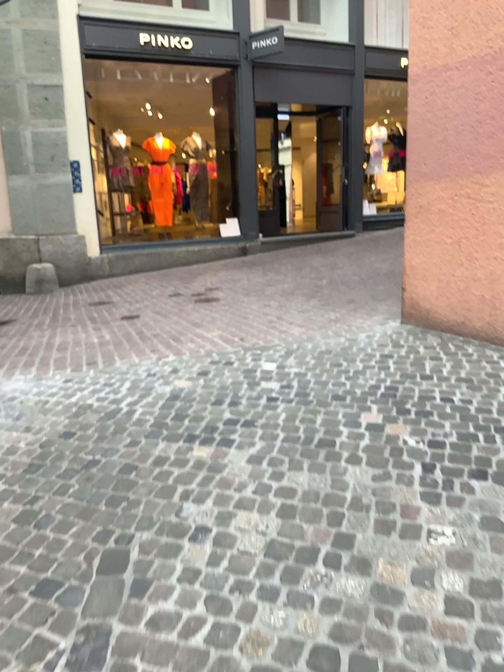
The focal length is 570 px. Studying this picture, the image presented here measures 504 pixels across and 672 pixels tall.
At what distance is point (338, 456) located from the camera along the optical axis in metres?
2.63

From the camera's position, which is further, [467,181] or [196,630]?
[467,181]

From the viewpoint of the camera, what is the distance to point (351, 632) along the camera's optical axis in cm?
172

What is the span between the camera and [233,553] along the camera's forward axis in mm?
2084

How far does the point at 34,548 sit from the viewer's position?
2180mm

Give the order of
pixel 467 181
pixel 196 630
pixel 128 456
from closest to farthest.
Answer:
pixel 196 630
pixel 128 456
pixel 467 181

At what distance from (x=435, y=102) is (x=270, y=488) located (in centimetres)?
296

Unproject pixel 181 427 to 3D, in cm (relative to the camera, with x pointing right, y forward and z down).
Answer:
(-37, 300, 53)

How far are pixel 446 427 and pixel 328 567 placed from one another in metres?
1.13

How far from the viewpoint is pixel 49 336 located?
4773mm

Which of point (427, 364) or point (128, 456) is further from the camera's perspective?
point (427, 364)

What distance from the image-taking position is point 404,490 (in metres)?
2.35

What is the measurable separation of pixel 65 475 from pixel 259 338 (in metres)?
2.02

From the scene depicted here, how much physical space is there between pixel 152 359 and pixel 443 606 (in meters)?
2.63

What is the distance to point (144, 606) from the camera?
1.88m

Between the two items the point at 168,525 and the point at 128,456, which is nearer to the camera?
the point at 168,525

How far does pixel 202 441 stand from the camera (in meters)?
2.85

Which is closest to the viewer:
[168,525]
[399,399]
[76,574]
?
[76,574]

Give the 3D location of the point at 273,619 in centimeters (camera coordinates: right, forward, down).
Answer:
(7, 178, 92)

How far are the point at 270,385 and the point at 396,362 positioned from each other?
2.85 feet

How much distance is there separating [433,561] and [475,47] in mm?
3213

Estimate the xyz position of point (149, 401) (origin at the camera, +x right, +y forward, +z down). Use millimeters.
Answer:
(-593, 3316, 427)

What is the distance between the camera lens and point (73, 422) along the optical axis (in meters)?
3.12
